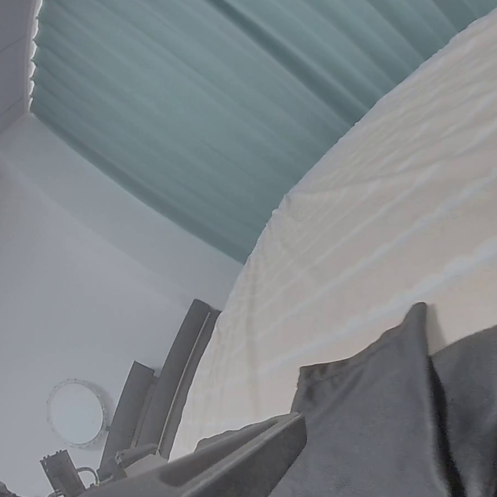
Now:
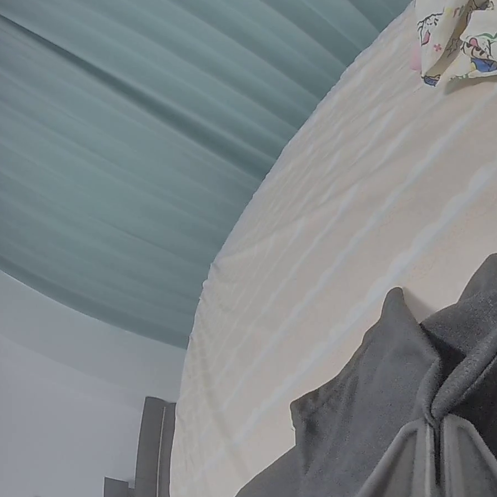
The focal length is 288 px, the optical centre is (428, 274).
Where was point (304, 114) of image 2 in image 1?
[406, 71]
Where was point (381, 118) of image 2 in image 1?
[480, 98]
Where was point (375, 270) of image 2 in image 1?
[430, 263]
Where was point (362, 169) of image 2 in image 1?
[448, 148]
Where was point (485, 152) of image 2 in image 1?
out of view
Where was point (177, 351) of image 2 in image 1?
[236, 265]
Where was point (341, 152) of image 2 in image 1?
[432, 123]
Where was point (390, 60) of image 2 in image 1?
out of view
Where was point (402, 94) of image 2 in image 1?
out of view
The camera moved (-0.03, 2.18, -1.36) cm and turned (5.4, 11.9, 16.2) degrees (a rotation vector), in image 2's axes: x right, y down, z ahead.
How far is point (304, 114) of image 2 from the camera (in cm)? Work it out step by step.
Same point in image 1: (406, 71)
Lens distortion: too large to triangulate
Depth by eye ~ 119.8 cm
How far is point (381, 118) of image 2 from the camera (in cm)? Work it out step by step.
Same point in image 1: (480, 98)
Lens distortion: too large to triangulate
Depth by eye ~ 37.0 cm
